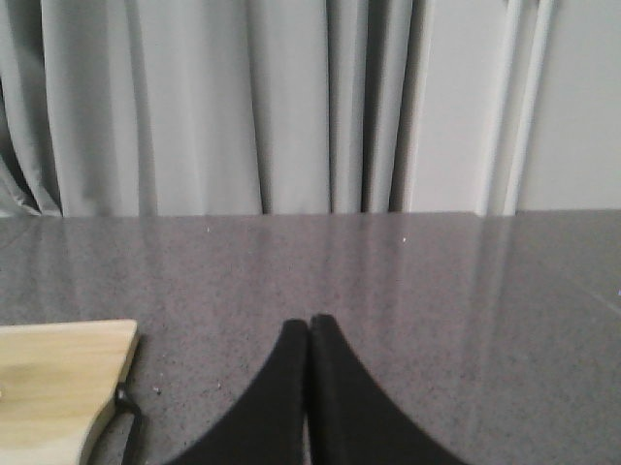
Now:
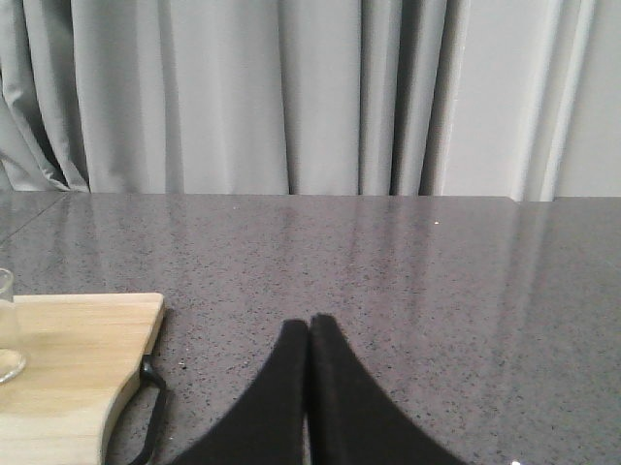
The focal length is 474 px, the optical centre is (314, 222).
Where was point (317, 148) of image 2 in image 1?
[289, 168]
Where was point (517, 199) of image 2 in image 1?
[481, 213]
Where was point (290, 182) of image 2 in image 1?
[263, 201]
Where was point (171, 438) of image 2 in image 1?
[146, 462]
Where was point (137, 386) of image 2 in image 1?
[112, 413]
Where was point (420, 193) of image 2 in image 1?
[389, 209]
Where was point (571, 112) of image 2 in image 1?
[528, 130]
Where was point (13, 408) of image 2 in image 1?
out of view
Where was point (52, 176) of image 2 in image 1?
[24, 202]
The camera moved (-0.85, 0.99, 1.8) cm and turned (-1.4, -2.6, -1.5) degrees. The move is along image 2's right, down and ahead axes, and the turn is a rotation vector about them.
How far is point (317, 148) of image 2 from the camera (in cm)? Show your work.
Same point in image 1: (289, 168)
Lens distortion: small
Corrected for the turn = (289, 168) rotated by (1.4, 2.6, 1.5) degrees = (312, 156)
Disparity in y = 156 - 148 = 8 px, too small to triangulate
Depth ≈ 72.4 cm
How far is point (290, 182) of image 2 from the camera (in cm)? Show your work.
Same point in image 1: (263, 201)
Lens distortion: small
Corrected for the turn = (263, 201) rotated by (1.4, 2.6, 1.5) degrees = (285, 188)
Disparity in y = 188 - 182 = 6 px, too small to triangulate
Depth ≈ 74.6 cm
